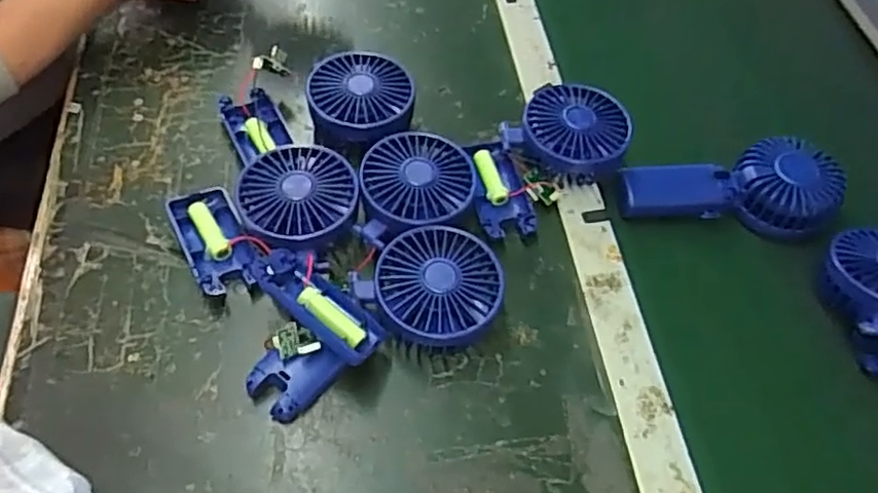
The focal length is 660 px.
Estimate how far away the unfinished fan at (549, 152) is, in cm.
54.8
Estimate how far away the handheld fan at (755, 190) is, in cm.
55.9
